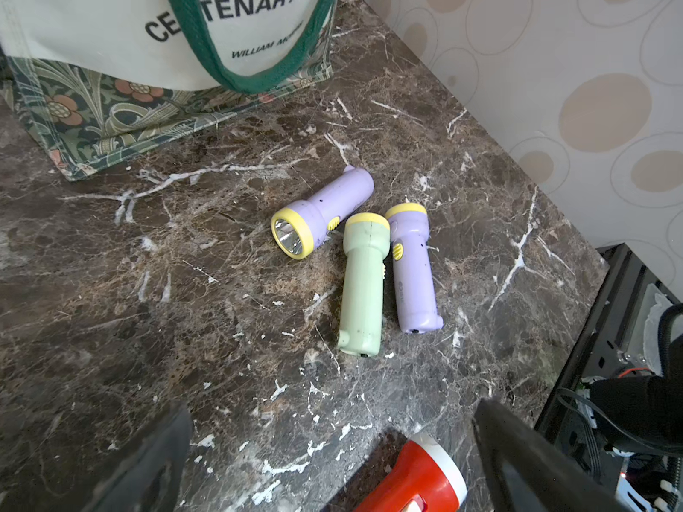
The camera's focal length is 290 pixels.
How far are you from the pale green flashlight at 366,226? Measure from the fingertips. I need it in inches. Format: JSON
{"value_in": 7.5}
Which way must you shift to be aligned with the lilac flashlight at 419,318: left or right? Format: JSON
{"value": "right"}
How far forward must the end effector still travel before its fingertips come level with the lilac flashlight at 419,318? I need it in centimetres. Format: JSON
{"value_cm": 14.5}
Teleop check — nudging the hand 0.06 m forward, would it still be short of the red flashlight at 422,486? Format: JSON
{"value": false}
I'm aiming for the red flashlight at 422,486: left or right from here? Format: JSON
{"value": "right"}
